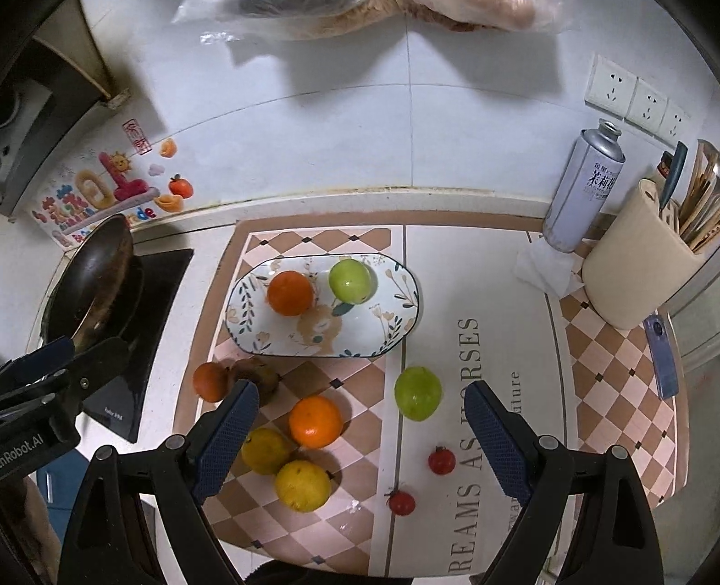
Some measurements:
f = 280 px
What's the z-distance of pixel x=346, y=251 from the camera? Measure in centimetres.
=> About 45.6 centimeters.
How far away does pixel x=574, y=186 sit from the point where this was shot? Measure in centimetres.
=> 31.0 centimeters, roughly.
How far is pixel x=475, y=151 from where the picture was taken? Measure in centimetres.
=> It's roughly 37.5 centimeters from the lens.
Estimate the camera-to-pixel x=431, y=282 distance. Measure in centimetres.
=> It's roughly 40.8 centimeters from the lens.
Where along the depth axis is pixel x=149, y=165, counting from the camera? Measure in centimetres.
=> 40.2 centimeters, roughly.
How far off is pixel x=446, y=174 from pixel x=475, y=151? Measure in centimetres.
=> Just about 6.5 centimeters.
